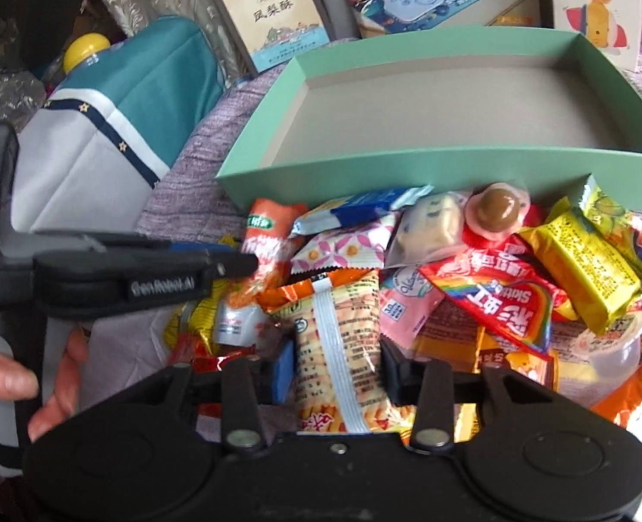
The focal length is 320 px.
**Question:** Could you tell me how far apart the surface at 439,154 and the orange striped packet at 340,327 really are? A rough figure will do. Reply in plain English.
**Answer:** About 127 mm, straight-line.

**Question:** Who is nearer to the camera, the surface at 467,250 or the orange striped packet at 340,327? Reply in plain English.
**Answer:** The orange striped packet at 340,327 is closer.

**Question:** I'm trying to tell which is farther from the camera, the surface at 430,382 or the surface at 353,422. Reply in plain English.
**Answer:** It's the surface at 353,422.

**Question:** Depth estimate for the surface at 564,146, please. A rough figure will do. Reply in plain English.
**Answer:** Around 199 mm.

